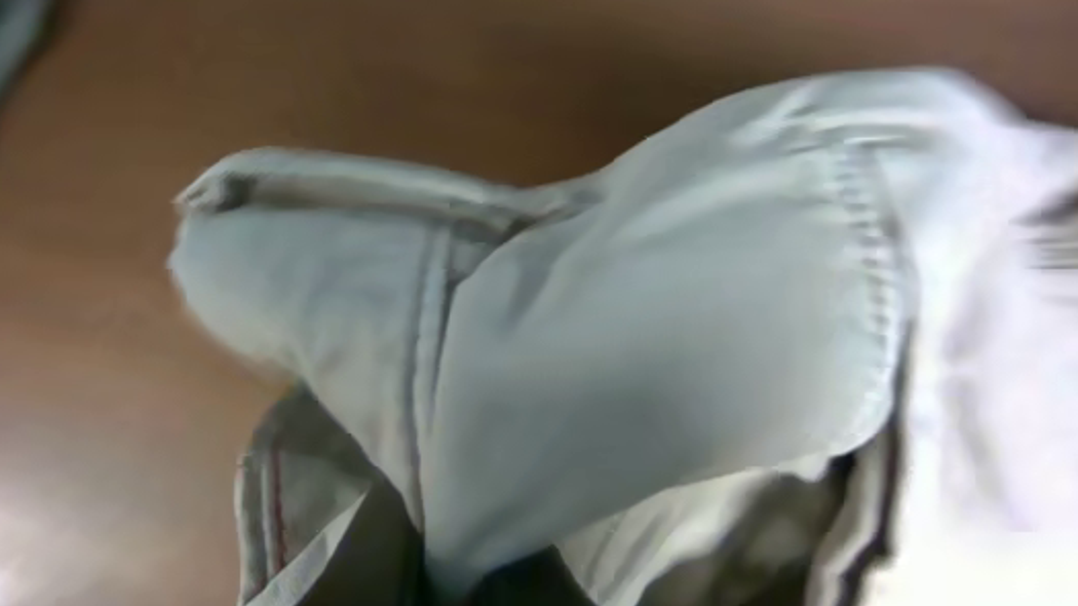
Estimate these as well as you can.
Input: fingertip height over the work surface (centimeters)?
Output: 28.1
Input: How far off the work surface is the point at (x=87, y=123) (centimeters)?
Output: 0.0
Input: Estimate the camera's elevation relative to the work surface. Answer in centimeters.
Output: 38.0
